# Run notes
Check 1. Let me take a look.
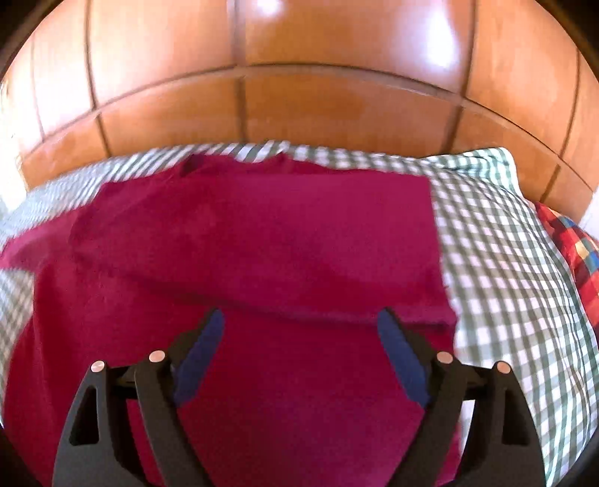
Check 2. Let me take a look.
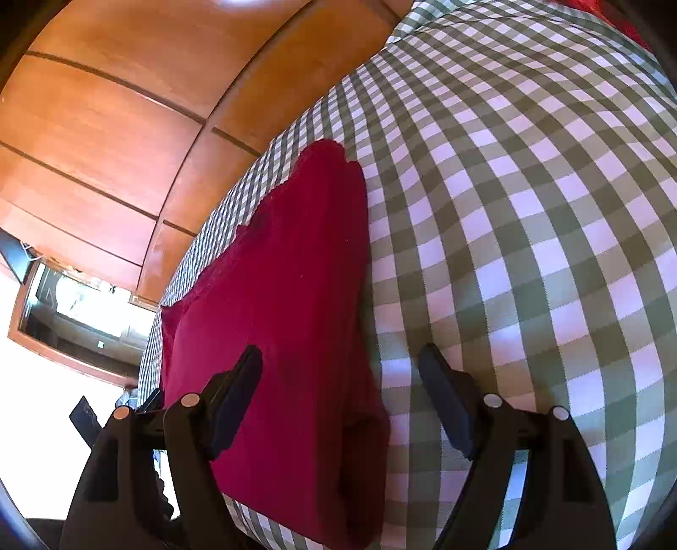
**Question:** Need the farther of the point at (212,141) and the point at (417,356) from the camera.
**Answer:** My answer is the point at (212,141).

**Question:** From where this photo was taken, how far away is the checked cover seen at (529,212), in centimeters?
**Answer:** Estimated at 9.1 cm.

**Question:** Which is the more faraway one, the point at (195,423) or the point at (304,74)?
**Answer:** The point at (304,74) is the farther one.

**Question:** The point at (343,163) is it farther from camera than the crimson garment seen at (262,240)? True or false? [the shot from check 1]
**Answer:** true

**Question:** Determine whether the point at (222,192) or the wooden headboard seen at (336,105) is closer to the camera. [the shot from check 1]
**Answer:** Looks like the point at (222,192).

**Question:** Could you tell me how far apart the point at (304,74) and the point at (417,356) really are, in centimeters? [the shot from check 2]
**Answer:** They're about 52.3 cm apart.

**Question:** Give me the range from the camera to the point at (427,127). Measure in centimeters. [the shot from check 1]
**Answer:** Close to 32.9 cm.

